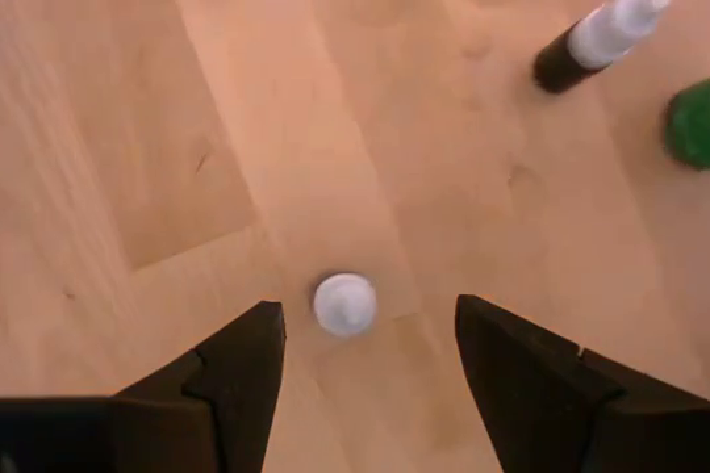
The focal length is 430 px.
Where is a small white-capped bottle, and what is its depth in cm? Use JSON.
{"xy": [345, 305], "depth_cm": 11.3}
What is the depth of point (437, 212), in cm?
15.7
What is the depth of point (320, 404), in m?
0.150
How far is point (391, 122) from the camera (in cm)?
15.7
